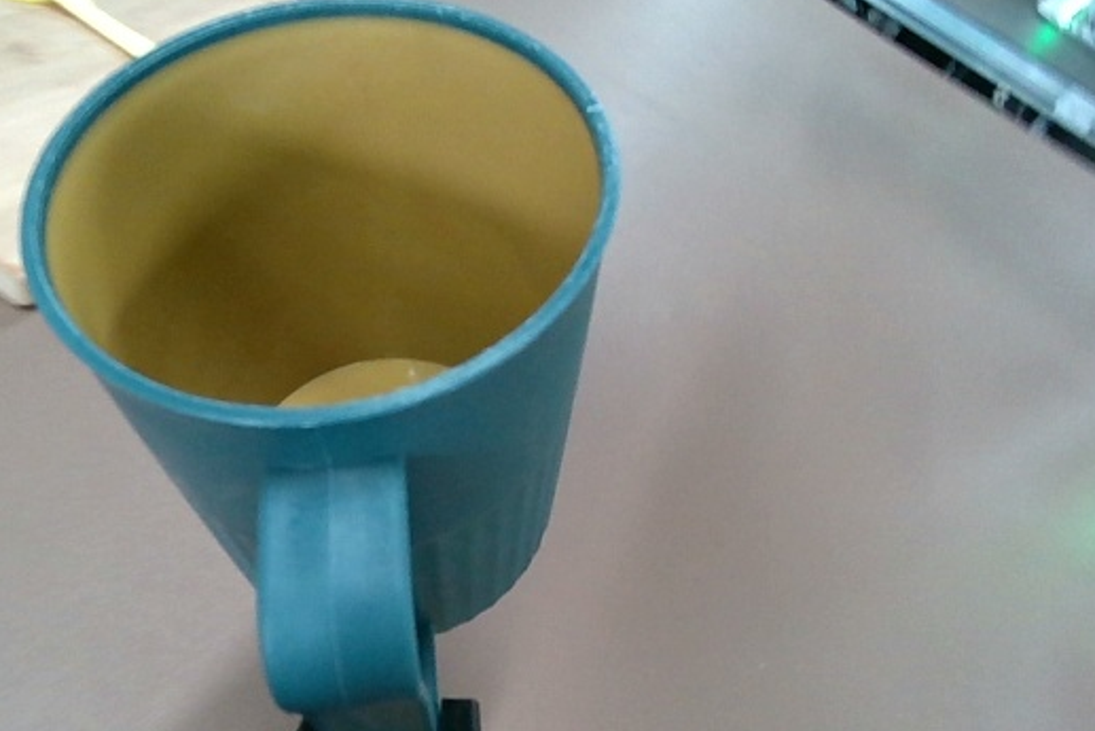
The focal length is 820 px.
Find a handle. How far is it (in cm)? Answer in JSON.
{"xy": [348, 657], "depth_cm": 8.7}
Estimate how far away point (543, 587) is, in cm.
33.7
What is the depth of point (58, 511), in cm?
28.3
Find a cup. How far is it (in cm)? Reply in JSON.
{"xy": [363, 191], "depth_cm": 15.1}
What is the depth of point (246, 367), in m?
0.171
